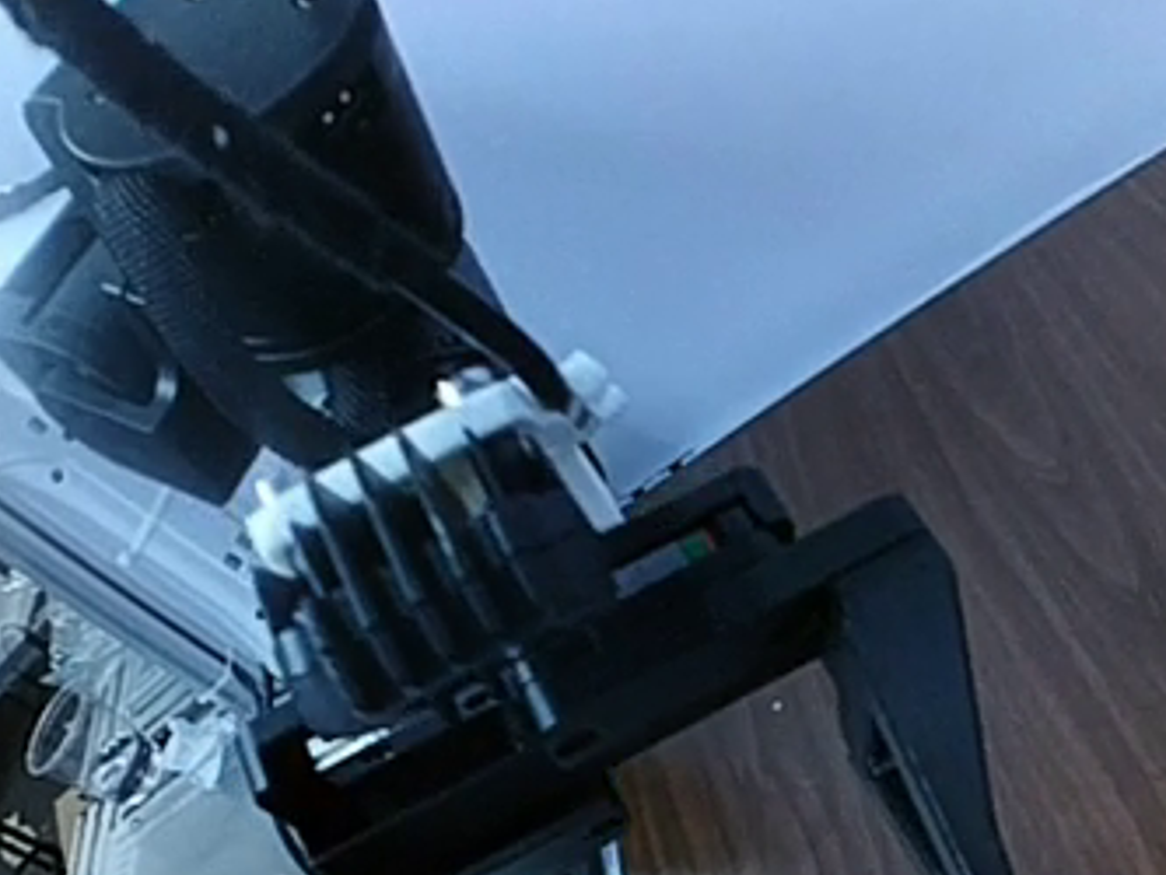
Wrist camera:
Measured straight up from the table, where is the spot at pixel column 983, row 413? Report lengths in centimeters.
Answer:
0.0 cm.
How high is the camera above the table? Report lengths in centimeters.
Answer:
40.6 cm.
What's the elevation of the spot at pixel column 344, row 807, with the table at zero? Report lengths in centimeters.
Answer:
29.6 cm.
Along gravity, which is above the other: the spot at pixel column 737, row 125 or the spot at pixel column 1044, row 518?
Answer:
The spot at pixel column 737, row 125.
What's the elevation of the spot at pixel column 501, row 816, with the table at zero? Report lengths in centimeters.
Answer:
27.0 cm.
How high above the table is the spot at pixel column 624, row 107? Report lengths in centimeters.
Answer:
18.2 cm.
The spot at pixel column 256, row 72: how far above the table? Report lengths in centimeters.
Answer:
38.4 cm.
